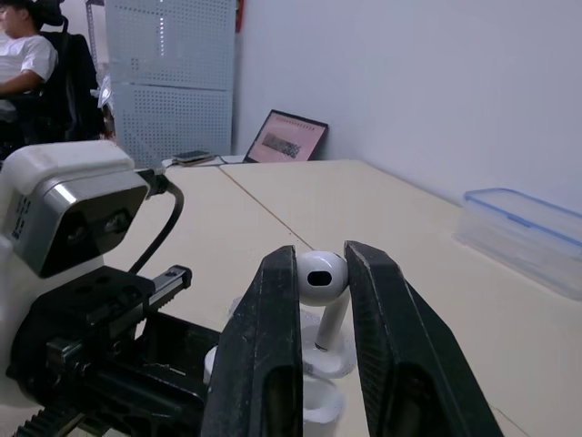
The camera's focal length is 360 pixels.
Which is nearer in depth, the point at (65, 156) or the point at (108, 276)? point at (65, 156)
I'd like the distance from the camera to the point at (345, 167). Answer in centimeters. 87.8
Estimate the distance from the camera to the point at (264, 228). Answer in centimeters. 53.6
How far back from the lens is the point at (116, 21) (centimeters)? 122.6
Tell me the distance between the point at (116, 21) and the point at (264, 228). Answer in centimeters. 113.7
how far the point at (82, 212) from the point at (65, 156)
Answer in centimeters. 2.3
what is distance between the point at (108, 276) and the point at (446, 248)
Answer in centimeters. 51.2
